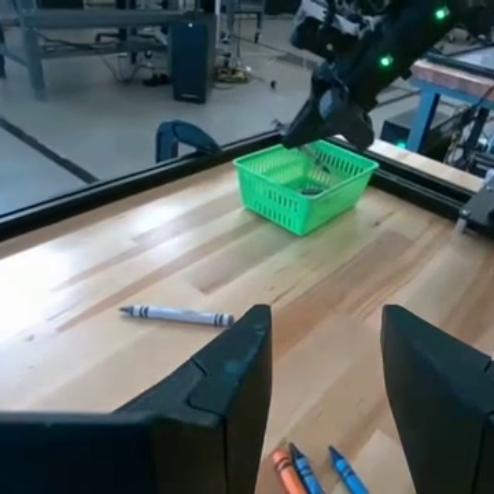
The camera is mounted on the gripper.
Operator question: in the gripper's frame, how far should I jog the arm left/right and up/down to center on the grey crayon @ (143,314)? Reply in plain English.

Move the gripper 131 millimetres to the left and 116 millimetres down.

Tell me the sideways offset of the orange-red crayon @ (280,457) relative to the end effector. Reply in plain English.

17 millimetres to the left, more or less.

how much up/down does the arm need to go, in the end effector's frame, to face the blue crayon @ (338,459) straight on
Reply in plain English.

Should be 163 millimetres down.

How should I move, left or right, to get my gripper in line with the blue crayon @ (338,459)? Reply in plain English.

Right, that's it.

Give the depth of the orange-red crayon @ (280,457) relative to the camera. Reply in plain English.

Depth: 275 millimetres.

